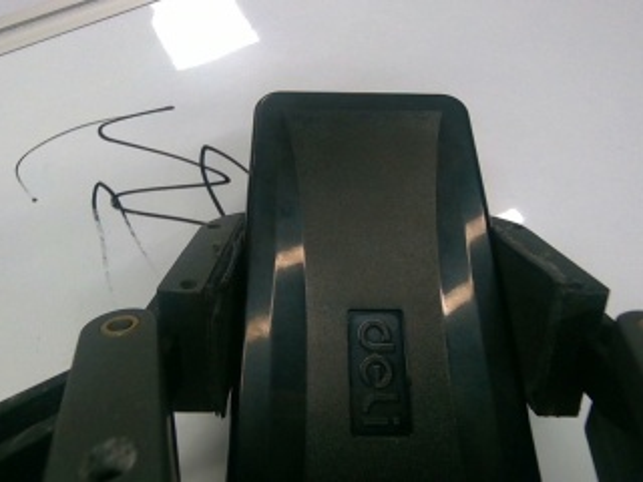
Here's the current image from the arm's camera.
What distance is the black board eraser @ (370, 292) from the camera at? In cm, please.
approx. 8.0 centimeters
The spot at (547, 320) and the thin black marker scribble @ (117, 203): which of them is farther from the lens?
the thin black marker scribble @ (117, 203)
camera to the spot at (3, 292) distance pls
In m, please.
approx. 0.113 meters
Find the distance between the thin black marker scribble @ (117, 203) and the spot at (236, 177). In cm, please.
approx. 3.5 centimeters
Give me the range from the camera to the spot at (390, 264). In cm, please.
approx. 8.2 centimeters
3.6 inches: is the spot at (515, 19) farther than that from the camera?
yes
